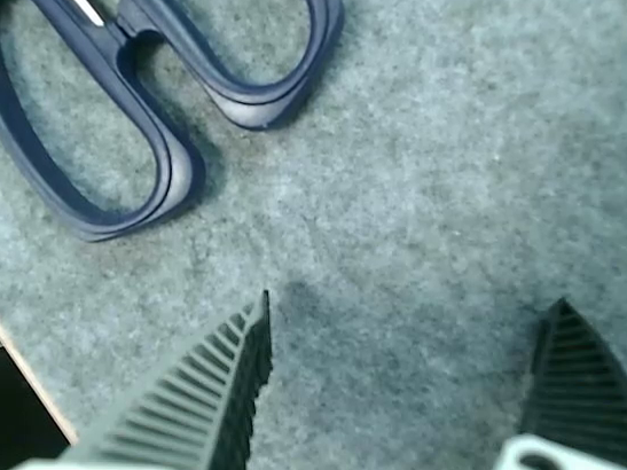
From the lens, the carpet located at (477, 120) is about 11 centimetres away.
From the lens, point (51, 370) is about 13 centimetres away.
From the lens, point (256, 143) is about 12 centimetres away.
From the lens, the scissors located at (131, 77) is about 11 centimetres away.
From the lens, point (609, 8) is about 10 centimetres away.
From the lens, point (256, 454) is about 13 centimetres away.
